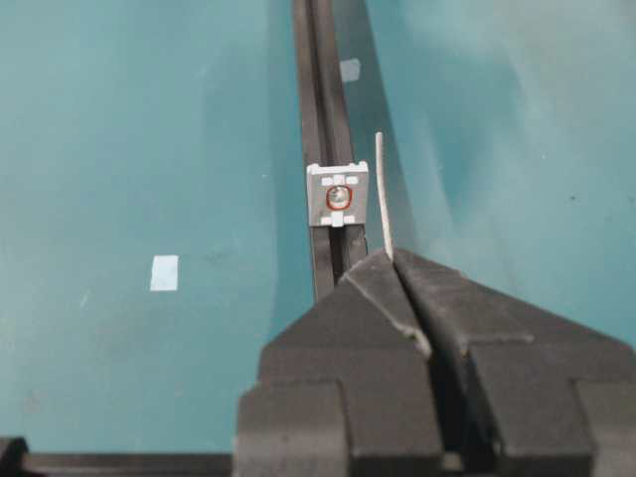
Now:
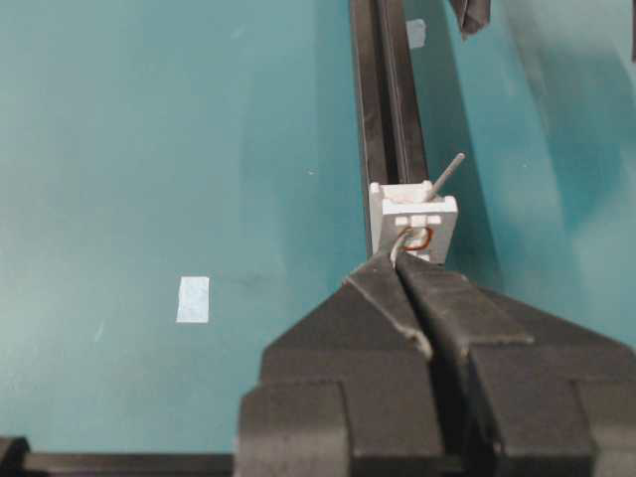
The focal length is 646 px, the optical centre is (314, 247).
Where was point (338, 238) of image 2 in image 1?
[286, 224]
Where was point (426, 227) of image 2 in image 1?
[347, 186]
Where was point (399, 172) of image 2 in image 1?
[332, 161]
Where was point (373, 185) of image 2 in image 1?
[309, 167]
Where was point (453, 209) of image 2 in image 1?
[365, 169]
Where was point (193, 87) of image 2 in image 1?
[164, 112]
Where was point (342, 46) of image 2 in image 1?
[290, 79]
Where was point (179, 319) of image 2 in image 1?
[152, 288]
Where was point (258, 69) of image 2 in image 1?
[220, 97]
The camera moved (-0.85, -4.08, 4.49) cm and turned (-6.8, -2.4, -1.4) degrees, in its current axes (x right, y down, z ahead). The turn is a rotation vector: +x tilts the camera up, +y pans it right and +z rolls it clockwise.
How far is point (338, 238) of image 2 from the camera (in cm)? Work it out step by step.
In image 1: (286, 224)
Lens distortion: small
With the camera's turn undone = (286, 224) rotated by (6.8, 2.4, 1.4) degrees = (314, 146)
Disparity in y = 146 - 238 = -92 px
Pixels from centre = 146 - 247 = -101 px
Depth = (focal length · move down - pixels from centre · move ahead) / disparity = (646 · (-4.08) - (-101) · 4.49) / (-92) = (-2635.68 - (-453.49)) / (-92) = -2182.19 / (-92) = 23.7 cm
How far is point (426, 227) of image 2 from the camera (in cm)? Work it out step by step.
In image 1: (347, 186)
Lens distortion: small
With the camera's turn undone = (347, 186) rotated by (6.8, 2.4, 1.4) degrees = (378, 108)
Disparity in y = 108 - 227 = -119 px
Pixels from centre = 108 - 247 = -139 px
Depth = (focal length · move down - pixels from centre · move ahead) / disparity = (646 · (-4.08) - (-139) · 4.49) / (-119) = (-2635.68 - (-624.11)) / (-119) = -2011.57 / (-119) = 16.9 cm
